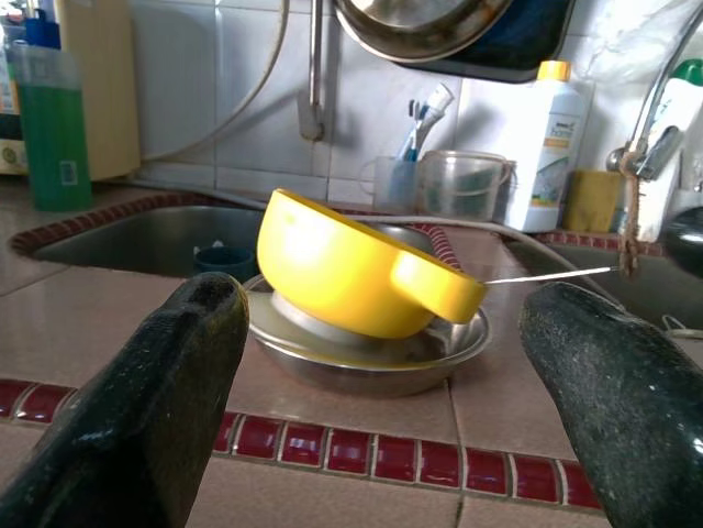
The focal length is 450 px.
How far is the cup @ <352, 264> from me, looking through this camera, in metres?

Roughly 0.198 metres

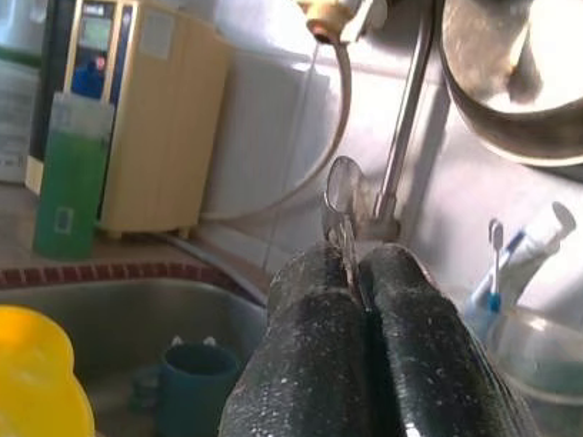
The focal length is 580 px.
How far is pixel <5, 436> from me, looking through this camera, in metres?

Roughly 0.250 metres

